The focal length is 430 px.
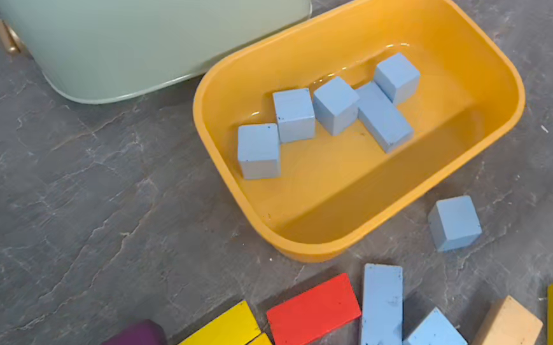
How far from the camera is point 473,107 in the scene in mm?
374

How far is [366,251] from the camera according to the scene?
1.091ft

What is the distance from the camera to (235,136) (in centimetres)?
37.2

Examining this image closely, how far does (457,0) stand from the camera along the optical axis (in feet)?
1.446

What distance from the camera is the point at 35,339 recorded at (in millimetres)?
328

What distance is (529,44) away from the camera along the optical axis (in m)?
0.411

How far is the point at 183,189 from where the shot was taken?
14.35 inches

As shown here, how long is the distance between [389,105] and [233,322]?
201mm

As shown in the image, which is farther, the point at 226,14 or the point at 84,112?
the point at 84,112

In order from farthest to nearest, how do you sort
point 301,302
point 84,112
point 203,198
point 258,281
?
point 84,112 > point 203,198 > point 258,281 > point 301,302

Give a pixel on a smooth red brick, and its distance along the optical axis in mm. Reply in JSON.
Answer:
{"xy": [314, 311], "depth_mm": 304}

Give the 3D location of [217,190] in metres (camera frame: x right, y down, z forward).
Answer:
(-0.042, 0.012, 0.363)

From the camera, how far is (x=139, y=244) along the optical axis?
1.143 feet

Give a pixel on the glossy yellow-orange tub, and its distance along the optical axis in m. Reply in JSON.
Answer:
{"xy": [342, 193], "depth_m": 0.350}

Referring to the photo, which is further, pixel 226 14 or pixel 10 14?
pixel 226 14

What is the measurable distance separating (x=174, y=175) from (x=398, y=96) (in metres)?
0.196

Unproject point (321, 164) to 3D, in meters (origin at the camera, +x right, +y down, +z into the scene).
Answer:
(0.040, -0.007, 0.362)

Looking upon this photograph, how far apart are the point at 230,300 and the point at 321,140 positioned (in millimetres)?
137

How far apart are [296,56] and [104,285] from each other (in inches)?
8.30
